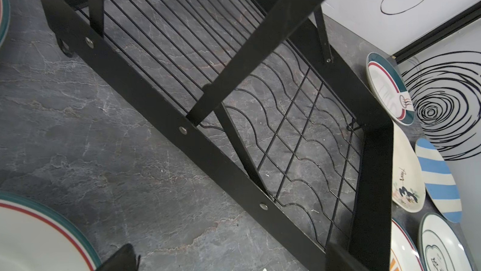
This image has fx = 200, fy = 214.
Aligning the fingers with the black dish rack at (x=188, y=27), as seen in the wrist camera, takes a vertical move of 8.8cm up.
For the fingers to line up with the black dish rack, the hand should shift 5.6cm left.
